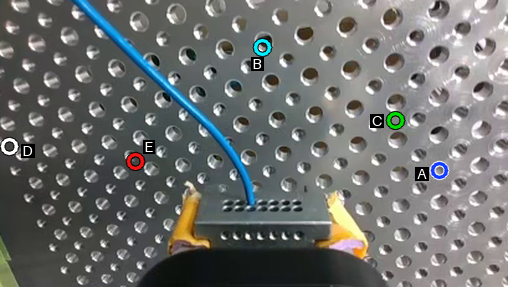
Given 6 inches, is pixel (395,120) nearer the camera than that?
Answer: nope
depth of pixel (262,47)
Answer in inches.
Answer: 7.5
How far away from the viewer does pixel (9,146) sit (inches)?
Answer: 9.1
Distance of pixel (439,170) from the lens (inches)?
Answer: 8.0
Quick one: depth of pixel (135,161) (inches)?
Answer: 8.8
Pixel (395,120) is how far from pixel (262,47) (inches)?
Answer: 3.1
